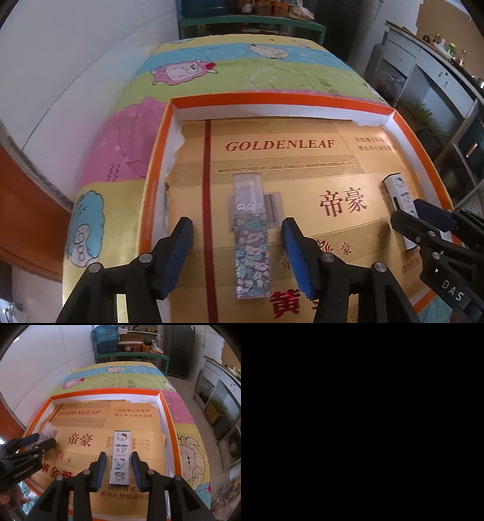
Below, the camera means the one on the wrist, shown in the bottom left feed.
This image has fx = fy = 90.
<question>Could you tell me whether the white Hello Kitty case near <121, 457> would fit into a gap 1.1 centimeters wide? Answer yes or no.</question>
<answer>No.</answer>
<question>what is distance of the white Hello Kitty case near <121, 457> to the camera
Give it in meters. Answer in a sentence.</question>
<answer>From the lens, the white Hello Kitty case near <121, 457> is about 0.118 meters away.</answer>
